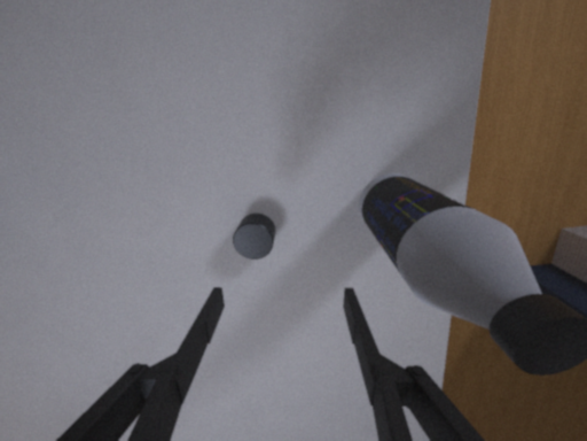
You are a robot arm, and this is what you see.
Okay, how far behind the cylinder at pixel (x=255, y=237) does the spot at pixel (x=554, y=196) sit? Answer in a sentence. The extra depth of the spot at pixel (x=554, y=196) over the cylinder at pixel (x=255, y=237) is 697mm.
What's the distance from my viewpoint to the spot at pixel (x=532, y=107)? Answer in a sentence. Relative to the camera, the spot at pixel (x=532, y=107) sits at a depth of 825mm.
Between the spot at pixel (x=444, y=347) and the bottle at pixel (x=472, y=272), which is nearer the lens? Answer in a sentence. Of the bottle at pixel (x=472, y=272) and the spot at pixel (x=444, y=347), the one in front from the camera's view is the bottle at pixel (x=472, y=272).
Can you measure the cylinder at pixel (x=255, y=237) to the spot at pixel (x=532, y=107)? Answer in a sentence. In the real scene, the cylinder at pixel (x=255, y=237) and the spot at pixel (x=532, y=107) are separated by 1115mm, point to point.
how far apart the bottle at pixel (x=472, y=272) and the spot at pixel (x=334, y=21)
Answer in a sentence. Measured in 3D, the distance from the bottle at pixel (x=472, y=272) to the spot at pixel (x=334, y=21) is 217mm.
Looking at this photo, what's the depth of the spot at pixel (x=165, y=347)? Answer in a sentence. Measured from the camera, the spot at pixel (x=165, y=347) is 346mm away.
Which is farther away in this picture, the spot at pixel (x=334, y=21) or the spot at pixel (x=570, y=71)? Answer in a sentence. Between the spot at pixel (x=334, y=21) and the spot at pixel (x=570, y=71), the one lying at greater depth is the spot at pixel (x=570, y=71).
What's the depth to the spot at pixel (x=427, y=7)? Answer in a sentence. The estimated depth of the spot at pixel (x=427, y=7) from the camera is 197mm.
